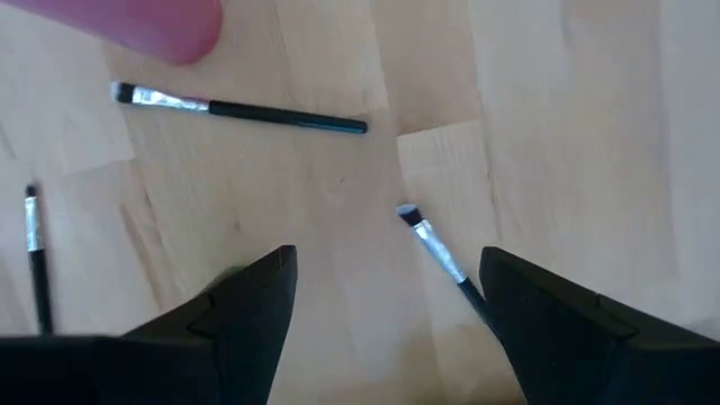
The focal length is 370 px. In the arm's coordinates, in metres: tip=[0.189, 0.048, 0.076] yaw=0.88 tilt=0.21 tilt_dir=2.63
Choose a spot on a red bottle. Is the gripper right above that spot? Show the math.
Red bottle: at (169, 28)
Going straight down, the gripper lands at: (384, 207)
Offset right in the picture ~ -0.090 m
Offset up in the picture ~ 0.081 m
Picture right, in the arm's axes = (cos(yaw), sin(yaw)) = (cos(0.88), sin(0.88)) = (0.637, 0.771)
Picture up, in the arm's axes = (-sin(yaw), cos(yaw)) = (-0.771, 0.637)
Move = offset right * picture right + offset up * picture up = -0.090 * (0.637, 0.771) + 0.081 * (-0.771, 0.637) = (-0.120, -0.018) m
New position = tip + move = (0.189, 0.048) + (-0.120, -0.018) = (0.069, 0.030) m
Distance to move = sqrt((-0.120)**2 + (-0.018)**2) = 0.121 m
Lined up (within 0.02 m)? 0.121 >= 0.02, so no
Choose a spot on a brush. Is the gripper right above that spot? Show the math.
Brush: at (128, 93)
Going straight down, the gripper lands at: (384, 207)
Offset right in the picture ~ -0.135 m
Offset up in the picture ~ 0.060 m
Picture right, in the arm's axes = (cos(yaw), sin(yaw)) = (cos(0.88), sin(0.88)) = (0.637, 0.771)
Picture up, in the arm's axes = (-sin(yaw), cos(yaw)) = (-0.771, 0.637)
Move = offset right * picture right + offset up * picture up = -0.135 * (0.637, 0.771) + 0.060 * (-0.771, 0.637) = (-0.132, -0.066) m
New position = tip + move = (0.189, 0.048) + (-0.132, -0.066) = (0.057, -0.018) m
Distance to move = sqrt((-0.132)**2 + (-0.066)**2) = 0.148 m
Lined up (within 0.02 m)? 0.148 >= 0.02, so no
